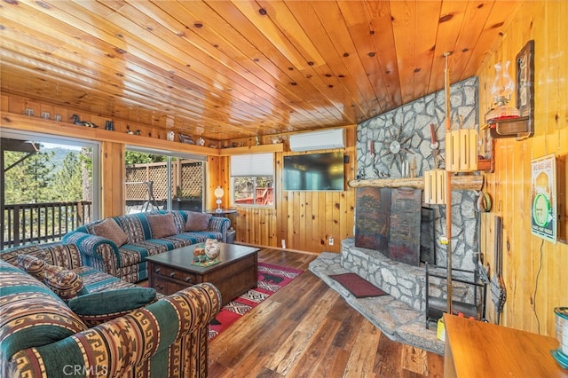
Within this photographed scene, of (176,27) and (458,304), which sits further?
(458,304)

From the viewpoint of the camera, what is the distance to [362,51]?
184 centimetres

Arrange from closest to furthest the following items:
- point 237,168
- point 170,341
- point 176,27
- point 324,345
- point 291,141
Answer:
1. point 170,341
2. point 176,27
3. point 324,345
4. point 291,141
5. point 237,168

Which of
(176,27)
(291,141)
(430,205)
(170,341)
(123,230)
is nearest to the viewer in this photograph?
(170,341)

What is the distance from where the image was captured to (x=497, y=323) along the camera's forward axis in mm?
1724

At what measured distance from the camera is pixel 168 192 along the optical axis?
4.89m

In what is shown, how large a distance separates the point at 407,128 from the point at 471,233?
147cm

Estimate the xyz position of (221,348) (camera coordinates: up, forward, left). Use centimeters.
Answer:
(-129, 200, 51)

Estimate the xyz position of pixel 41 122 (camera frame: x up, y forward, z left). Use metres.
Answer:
(0.80, 2.99, 2.94)

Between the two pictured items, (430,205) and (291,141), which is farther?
(291,141)

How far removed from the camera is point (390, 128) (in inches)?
137

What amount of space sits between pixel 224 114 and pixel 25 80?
2063mm

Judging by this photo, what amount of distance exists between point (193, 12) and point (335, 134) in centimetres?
311

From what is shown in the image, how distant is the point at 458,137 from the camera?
1.43 m

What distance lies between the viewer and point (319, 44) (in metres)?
1.75

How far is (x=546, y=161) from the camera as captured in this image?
100 cm

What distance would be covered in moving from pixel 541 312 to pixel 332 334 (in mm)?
1490

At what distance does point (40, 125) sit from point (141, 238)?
6.13 feet

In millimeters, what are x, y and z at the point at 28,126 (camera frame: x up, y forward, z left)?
(736, 2898, 3000)

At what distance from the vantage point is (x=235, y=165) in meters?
5.55

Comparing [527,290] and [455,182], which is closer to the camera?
[527,290]

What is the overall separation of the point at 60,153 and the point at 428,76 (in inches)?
180

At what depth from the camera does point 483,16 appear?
4.69 feet
